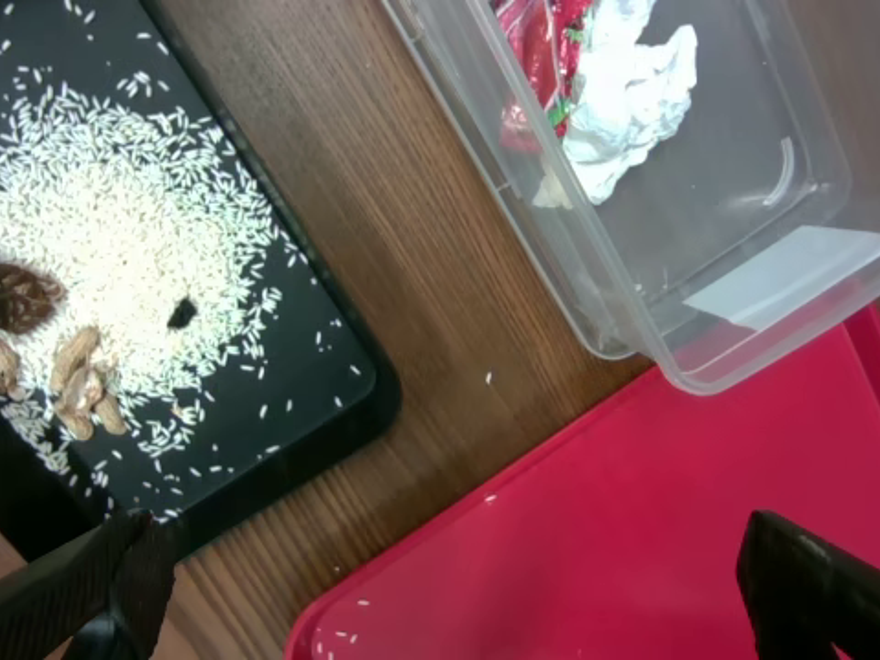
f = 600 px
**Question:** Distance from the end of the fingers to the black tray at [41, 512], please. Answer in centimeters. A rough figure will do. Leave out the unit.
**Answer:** 29

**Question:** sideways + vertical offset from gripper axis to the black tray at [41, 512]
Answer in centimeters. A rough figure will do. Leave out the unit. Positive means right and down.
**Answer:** (-21, 14)

